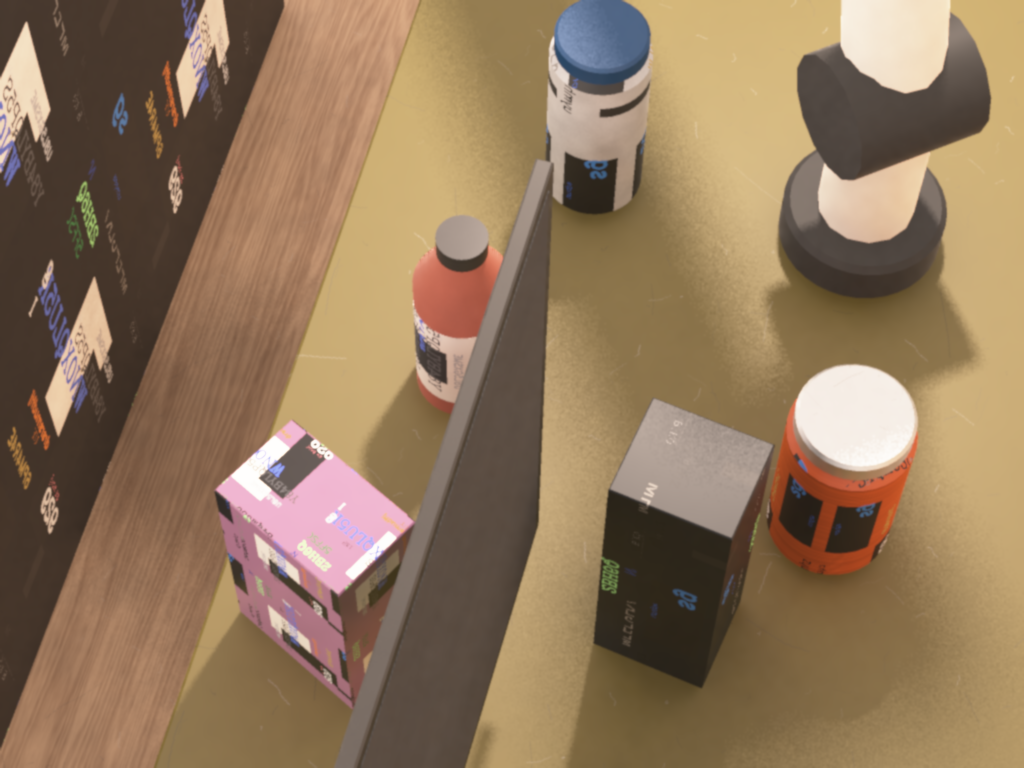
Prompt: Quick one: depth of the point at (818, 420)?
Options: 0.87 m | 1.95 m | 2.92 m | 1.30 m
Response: 1.30 m

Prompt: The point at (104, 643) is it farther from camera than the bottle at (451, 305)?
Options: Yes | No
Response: Yes

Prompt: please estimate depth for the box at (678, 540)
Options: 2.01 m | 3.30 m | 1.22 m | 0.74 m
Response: 1.22 m

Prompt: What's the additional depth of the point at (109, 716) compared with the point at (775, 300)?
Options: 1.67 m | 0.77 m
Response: 0.77 m

